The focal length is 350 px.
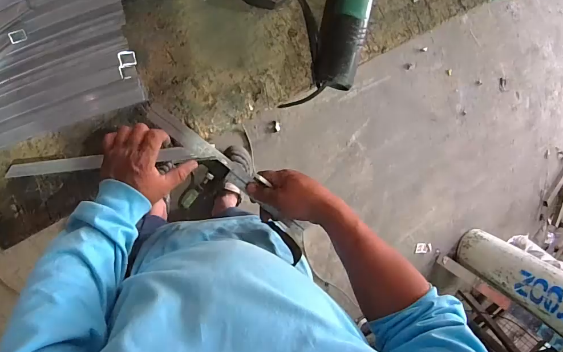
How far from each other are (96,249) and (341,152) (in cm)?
111.7

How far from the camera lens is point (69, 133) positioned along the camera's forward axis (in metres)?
0.46

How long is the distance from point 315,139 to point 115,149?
3.138ft

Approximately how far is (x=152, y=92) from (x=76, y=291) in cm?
30.7

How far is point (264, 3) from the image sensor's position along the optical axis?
1.547 ft

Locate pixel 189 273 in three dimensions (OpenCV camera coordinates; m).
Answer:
(-0.089, 0.098, 0.333)

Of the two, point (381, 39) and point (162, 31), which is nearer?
point (162, 31)

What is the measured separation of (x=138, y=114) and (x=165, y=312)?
12.46 inches

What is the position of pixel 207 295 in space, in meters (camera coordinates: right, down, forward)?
(-0.064, 0.110, 0.304)

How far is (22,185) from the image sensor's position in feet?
1.47

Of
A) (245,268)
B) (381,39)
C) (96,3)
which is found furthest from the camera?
(381,39)

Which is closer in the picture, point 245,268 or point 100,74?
point 245,268

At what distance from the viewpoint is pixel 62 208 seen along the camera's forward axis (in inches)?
18.70

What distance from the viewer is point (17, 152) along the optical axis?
0.44 meters

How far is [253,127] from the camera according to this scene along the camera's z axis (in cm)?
126.7

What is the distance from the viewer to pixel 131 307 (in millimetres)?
295

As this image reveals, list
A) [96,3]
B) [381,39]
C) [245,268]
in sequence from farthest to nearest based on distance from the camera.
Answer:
[381,39]
[96,3]
[245,268]

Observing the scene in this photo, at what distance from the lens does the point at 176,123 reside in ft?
1.64

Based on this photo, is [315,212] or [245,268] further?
[315,212]

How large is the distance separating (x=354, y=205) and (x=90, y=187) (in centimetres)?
112.7

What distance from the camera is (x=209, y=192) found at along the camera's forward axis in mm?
1176

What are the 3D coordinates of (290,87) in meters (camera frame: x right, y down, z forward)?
(0.018, -0.136, 0.537)

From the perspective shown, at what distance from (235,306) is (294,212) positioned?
0.21m
